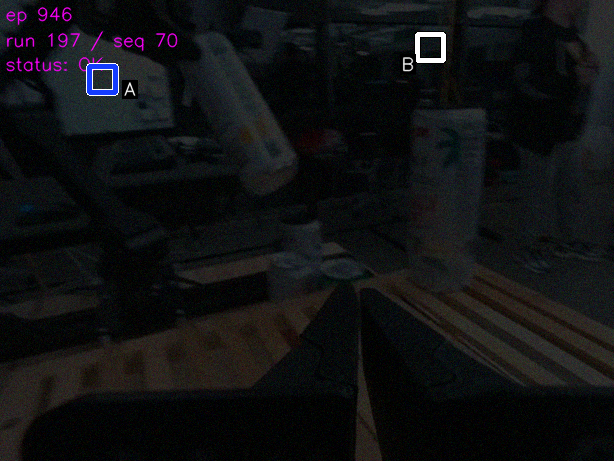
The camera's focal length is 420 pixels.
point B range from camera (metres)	3.67
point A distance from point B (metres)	2.70
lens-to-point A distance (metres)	2.78
